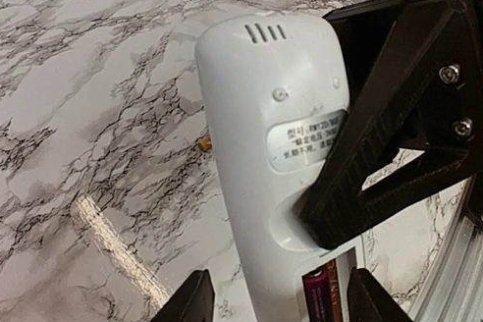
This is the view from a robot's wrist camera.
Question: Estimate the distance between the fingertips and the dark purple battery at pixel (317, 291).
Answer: Something like 12 millimeters.

